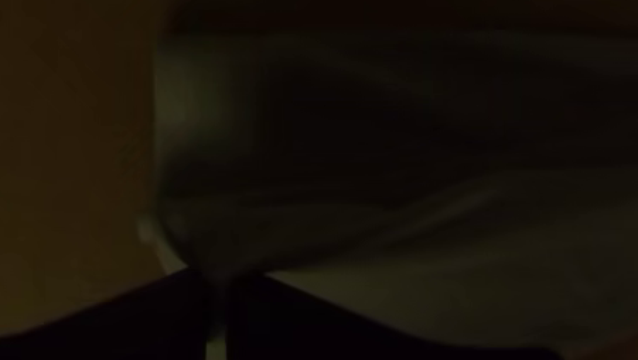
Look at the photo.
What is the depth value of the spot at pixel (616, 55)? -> 0.226 metres
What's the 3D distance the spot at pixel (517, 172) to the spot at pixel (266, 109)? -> 0.111 metres
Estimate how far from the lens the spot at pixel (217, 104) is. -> 0.178 metres
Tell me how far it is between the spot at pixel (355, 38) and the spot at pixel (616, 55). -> 0.155 metres
